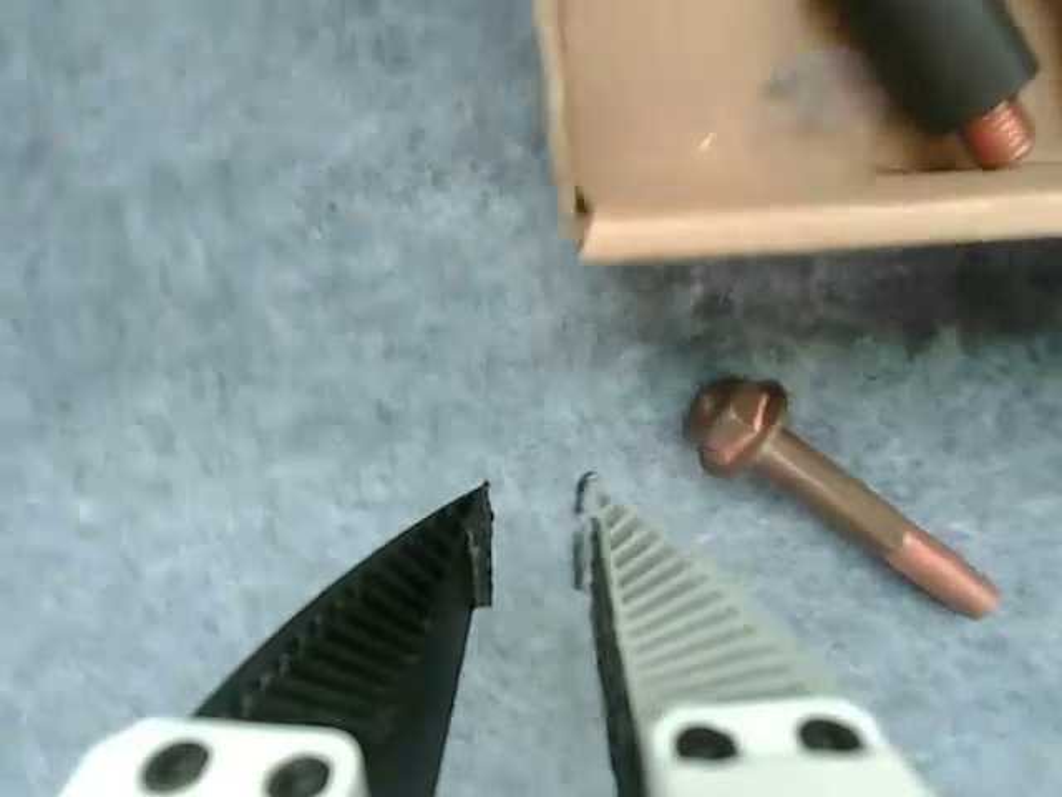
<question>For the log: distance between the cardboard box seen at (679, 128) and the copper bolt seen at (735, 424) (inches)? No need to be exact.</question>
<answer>2 in</answer>
